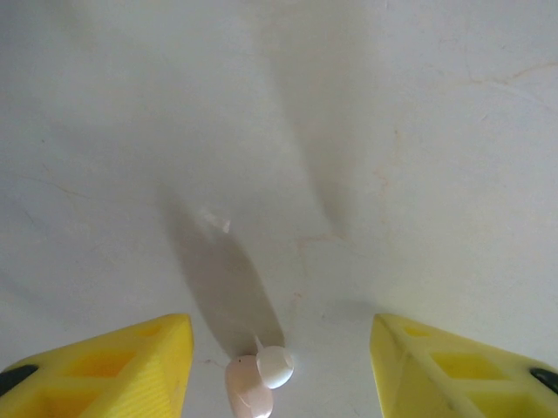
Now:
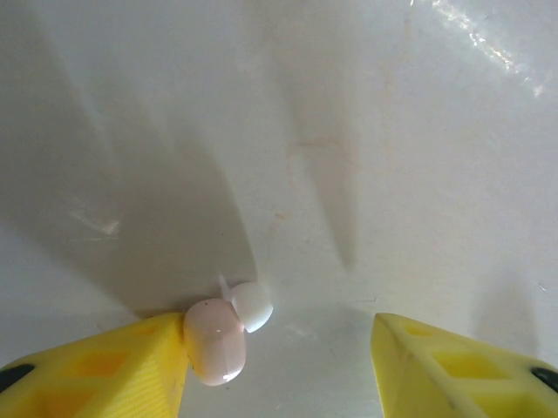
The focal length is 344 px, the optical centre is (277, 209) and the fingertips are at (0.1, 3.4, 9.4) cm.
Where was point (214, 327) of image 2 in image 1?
[245, 380]
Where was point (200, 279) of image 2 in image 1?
[240, 338]
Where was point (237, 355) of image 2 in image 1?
[265, 405]
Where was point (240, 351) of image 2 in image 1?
[267, 402]
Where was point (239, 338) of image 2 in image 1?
[267, 392]
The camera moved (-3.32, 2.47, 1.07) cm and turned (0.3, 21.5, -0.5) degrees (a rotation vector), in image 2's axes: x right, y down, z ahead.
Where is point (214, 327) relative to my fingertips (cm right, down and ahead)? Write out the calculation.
Same point in image 1: (245, 380)
Lens distortion: small
With the camera's turn undone = (245, 380) rotated by (-0.3, -21.5, 0.5) degrees = (101, 401)
Shift in x = 101 - 214 = -113 px
Pixels from centre = 101 - 277 = -176 px
Depth = (focal length × move right - pixels from centre × move ahead) / shift = (344 × (-3.32) - (-176) × 1.07) / (-113) = (-1142.08 - (-188.32)) / (-113) = -953.76 / (-113) = 8.4 cm
Right of the camera = (x - centre x) × depth / focal length = (214 - 277) × 8.4 / 344 = -1.5 cm
Down from the camera = (y - centre y) × depth / focal length = (327 - 209) × 8.4 / 344 = 2.9 cm
From the fingertips = (right, down, depth) - fingertips = (-1.5, 2.9, 8.4) - (0.1, 3.4, 9.4) = (-1.6, -0.5, -1.0) cm
Is that point where the fingertips would close? yes
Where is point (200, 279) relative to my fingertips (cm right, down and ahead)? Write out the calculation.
Same point in image 1: (240, 338)
Lens distortion: small
With the camera's turn undone = (240, 338) rotated by (-0.3, -21.5, 0.5) degrees = (95, 355)
Shift in x = 95 - 200 = -105 px
Pixels from centre = 95 - 277 = -182 px
Depth = (focal length × move right - pixels from centre × move ahead) / shift = (344 × (-3.32) - (-182) × 1.07) / (-105) = (-1142.08 - (-194.74)) / (-105) = -947.34 / (-105) = 9.0 cm
Right of the camera = (x - centre x) × depth / focal length = (200 - 277) × 9.0 / 344 = -2.0 cm
Down from the camera = (y - centre y) × depth / focal length = (279 - 209) × 9.0 / 344 = 1.8 cm
From the fingertips = (right, down, depth) - fingertips = (-2.0, 1.8, 9.0) - (0.1, 3.4, 9.4) = (-2.1, -1.6, -0.4) cm
Is that point where the fingertips would close? maybe
